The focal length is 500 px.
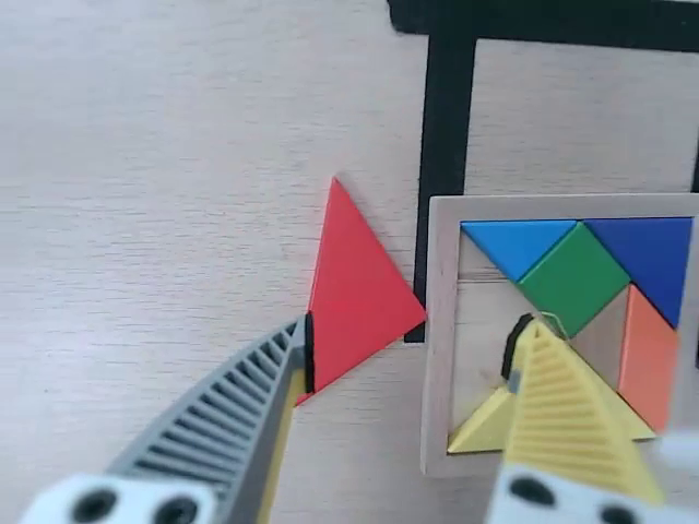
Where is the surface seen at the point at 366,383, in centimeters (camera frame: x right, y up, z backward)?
(1.2, -5.5, -21.3)

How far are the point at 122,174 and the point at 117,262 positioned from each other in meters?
0.04

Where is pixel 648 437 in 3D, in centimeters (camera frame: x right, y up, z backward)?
(13.8, -8.1, -22.2)

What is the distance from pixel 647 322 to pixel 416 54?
0.15 metres

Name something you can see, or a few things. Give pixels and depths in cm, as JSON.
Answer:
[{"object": "red triangle", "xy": [356, 289], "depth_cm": 20.3}]

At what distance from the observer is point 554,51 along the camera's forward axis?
0.633 feet

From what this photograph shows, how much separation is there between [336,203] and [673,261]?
142 millimetres

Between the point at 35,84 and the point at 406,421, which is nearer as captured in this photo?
the point at 35,84

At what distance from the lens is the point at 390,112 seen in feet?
0.63

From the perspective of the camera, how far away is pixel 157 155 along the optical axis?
0.19 m

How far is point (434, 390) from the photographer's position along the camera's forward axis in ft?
0.70

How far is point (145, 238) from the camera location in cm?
19.5

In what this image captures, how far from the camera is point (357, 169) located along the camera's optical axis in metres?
0.20

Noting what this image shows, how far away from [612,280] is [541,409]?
0.14m

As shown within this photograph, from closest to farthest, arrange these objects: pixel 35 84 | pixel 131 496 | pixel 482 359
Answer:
1. pixel 131 496
2. pixel 35 84
3. pixel 482 359

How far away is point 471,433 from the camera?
21.5 cm

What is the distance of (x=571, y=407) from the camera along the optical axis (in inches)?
3.70

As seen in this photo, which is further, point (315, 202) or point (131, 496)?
point (315, 202)
